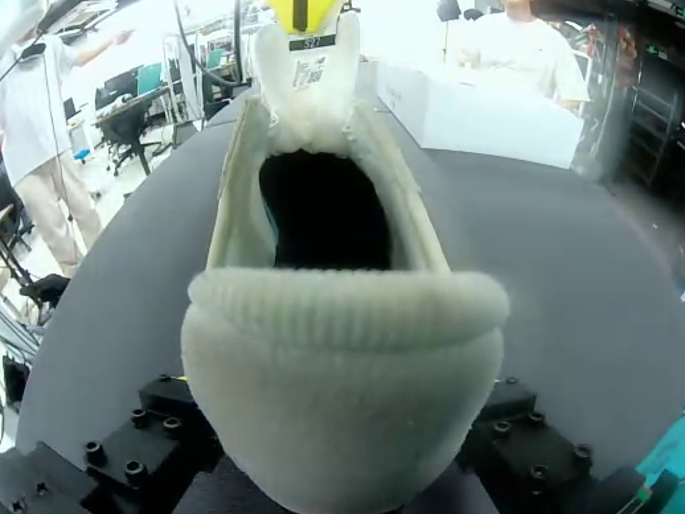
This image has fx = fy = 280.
**Question:** farther from camera: point x=480, y=181 or the shoe at x=345, y=393?
**Answer:** Probably point x=480, y=181.

**Question:** Tell me how far into the scene point x=478, y=189 sits, measured from the camera. In meters, please.
**Answer:** Somewhere near 0.269 m.

**Question:** depth from camera for point x=542, y=220
In meters, please.
**Answer:** It's about 0.234 m away.

**Question:** For this image, determine the depth of point x=161, y=148. In meters, please.
**Answer:** 1.647 m.

**Question:** What's the depth of point x=193, y=202 in this frame? In meters, please.
**Answer:** 0.257 m, roughly.

**Question:** Which of point x=193, y=418 and point x=441, y=50 is at the front, depth-wise?
**Answer:** Point x=193, y=418.

**Question:** dist the shoe at x=345, y=393 to point x=161, y=148? In meters, please.
**Answer:** Around 2.251 m, point to point.

